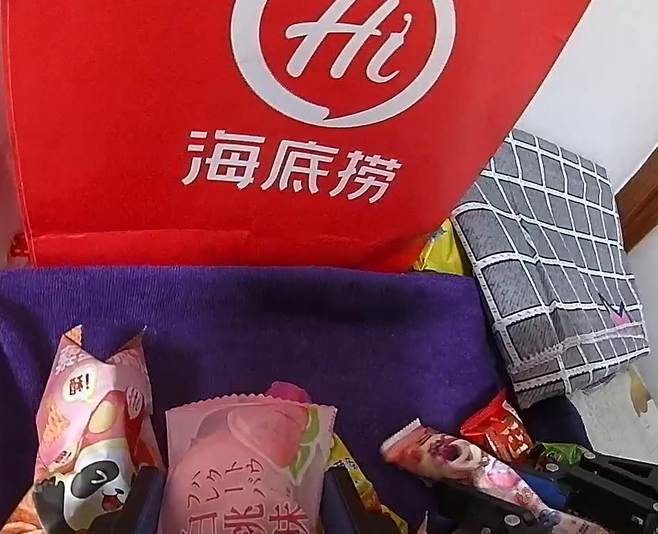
For this image, is the camera closer to the surface at 203,48 or not, when compared with the surface at 250,336? True or false?
true

From where the camera sits, does the surface at 155,378 lie nearer than the surface at 26,79? True or false?
false

So how far away from us is the surface at 189,142 in this picture in cm?
~15.0 cm

How far away does the surface at 459,151 sit from the point where this was shot in cm?
~20.4 cm

how far away is the surface at 203,48 from the surface at 459,151
Measure in cm.
~13.2 cm

what is distance of the surface at 463,276 to the camera
Measure in cm.
~27.5 cm

